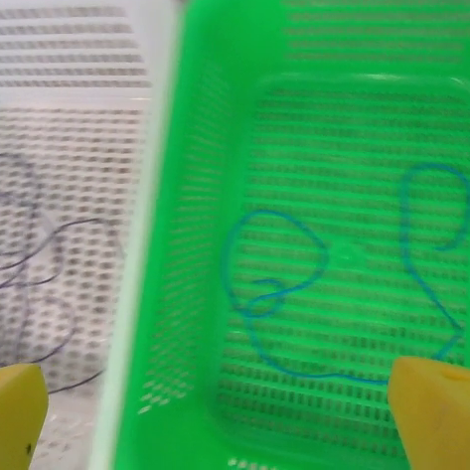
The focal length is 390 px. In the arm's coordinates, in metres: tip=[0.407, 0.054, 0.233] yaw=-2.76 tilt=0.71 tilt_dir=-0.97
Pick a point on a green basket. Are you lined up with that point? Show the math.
Green basket: pixel (358, 121)
Spot straight below the gripper: (266, 344)
Offset right in the picture ≈ 0.084 m
Offset up in the picture ≈ 0.174 m
Picture right, in the arm's axes = (cos(yaw), sin(yaw)) = (cos(-2.76), sin(-2.76)) = (-0.928, -0.372)
Picture up, in the arm's axes = (-sin(yaw), cos(yaw)) = (0.372, -0.928)
Move = offset right × picture right + offset up × picture up = 0.084 × (-0.928, -0.372) + 0.174 × (0.372, -0.928) = (-0.013, -0.193) m
New position = tip + move = (0.407, 0.054) + (-0.013, -0.193) = (0.394, -0.139) m
Distance to move = √((-0.013)² + (-0.193)²) = 0.193 m
Lined up (within 0.02 m)? 0.193 ≥ 0.02, so no
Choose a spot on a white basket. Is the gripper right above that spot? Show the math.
White basket: pixel (45, 82)
Spot straight below the gripper: (266, 344)
Offset right in the picture ≈ -0.192 m
Offset up in the picture ≈ 0.236 m
Picture right, in the arm's axes = (cos(yaw), sin(yaw)) = (cos(-2.76), sin(-2.76)) = (-0.928, -0.372)
Picture up, in the arm's axes = (-sin(yaw), cos(yaw)) = (0.372, -0.928)
Move = offset right × picture right + offset up × picture up = -0.192 × (-0.928, -0.372) + 0.236 × (0.372, -0.928) = (0.266, -0.148) m
New position = tip + move = (0.407, 0.054) + (0.266, -0.148) = (0.673, -0.094) m
Distance to move = √(0.266² + (-0.148)²) = 0.304 m
Lined up (within 0.02 m)? 0.304 ≥ 0.02, so no
